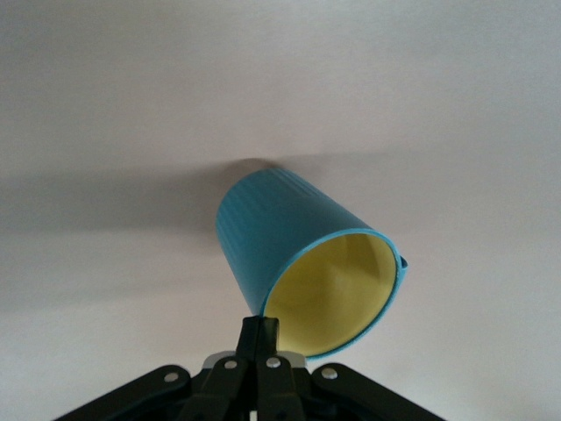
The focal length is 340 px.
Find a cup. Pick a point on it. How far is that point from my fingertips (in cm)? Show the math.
Where the fingertips would meet: at (260, 335), depth ≈ 16.4 cm
Cup: at (312, 267), depth ≈ 22.9 cm
Forward = object depth - fingertip depth = 22.9 - 16.4 = 6.5 cm
Right of the fingertips ≈ 3.1 cm
Down from the fingertips ≈ -2.2 cm
Total distance = sqrt(forward^2 + right^2 + down^2) = sqrt(6.5^2 + 3.1^2 + (-2.2)^2) = 7.5 cm
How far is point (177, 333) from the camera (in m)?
0.334
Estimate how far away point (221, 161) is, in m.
0.243
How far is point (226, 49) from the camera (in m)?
0.204
